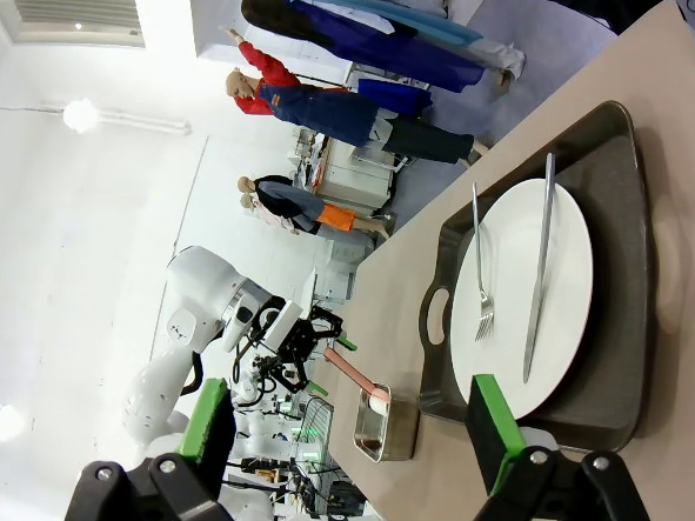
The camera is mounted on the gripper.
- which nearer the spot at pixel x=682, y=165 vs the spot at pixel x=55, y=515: The spot at pixel x=682, y=165
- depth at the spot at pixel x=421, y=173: 3.6 m
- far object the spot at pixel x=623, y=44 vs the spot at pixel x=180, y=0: The spot at pixel x=180, y=0
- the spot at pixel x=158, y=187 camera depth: 4.6 m
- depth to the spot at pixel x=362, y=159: 4.1 m
